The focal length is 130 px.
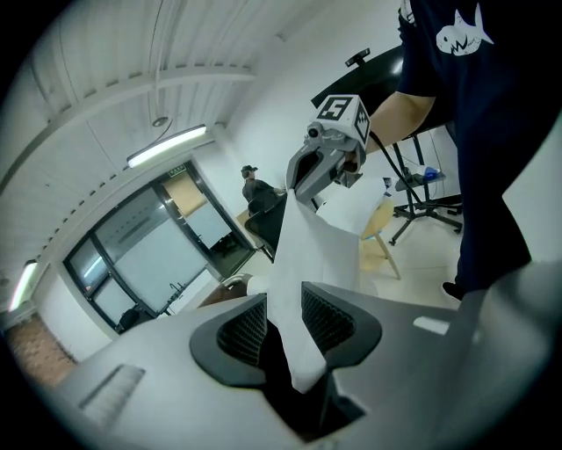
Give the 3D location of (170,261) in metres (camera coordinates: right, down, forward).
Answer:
(-2.144, 0.780, 2.022)

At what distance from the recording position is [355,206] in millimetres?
710

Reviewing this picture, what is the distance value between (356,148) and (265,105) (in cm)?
222.9

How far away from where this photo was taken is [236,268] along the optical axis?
112.25 inches

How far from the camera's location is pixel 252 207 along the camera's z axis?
1155 mm

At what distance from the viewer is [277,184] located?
251.5 cm

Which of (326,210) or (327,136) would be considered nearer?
(327,136)

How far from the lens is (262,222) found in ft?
3.824

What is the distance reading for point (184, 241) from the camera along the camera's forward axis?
225.8 centimetres

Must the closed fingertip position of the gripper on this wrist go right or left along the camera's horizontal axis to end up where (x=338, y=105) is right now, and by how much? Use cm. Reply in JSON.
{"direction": "right", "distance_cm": 7.8}

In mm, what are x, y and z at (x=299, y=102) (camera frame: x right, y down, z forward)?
(202, -1542, 1385)

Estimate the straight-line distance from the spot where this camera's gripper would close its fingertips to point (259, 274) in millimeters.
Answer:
2386

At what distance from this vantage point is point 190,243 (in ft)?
7.634

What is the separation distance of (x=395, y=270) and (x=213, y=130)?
144.37 inches

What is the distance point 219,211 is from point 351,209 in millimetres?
2776

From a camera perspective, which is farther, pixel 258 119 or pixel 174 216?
pixel 174 216

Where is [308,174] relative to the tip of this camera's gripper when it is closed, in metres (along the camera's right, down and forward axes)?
(0.029, -0.122, 0.080)

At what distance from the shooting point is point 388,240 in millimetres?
1292

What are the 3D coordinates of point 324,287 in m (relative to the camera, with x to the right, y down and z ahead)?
(0.030, 0.049, 0.089)

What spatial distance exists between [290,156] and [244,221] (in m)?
1.599

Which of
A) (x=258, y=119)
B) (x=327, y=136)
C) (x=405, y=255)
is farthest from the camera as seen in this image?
(x=258, y=119)

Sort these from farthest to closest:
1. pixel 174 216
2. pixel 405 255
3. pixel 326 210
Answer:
pixel 174 216
pixel 405 255
pixel 326 210

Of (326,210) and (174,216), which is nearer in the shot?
(326,210)

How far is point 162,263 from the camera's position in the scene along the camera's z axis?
1924 millimetres

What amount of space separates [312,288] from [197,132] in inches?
92.22

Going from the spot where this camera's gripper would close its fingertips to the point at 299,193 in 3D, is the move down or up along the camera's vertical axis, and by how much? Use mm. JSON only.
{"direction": "up", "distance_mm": 91}

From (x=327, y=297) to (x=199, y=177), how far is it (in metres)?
3.271
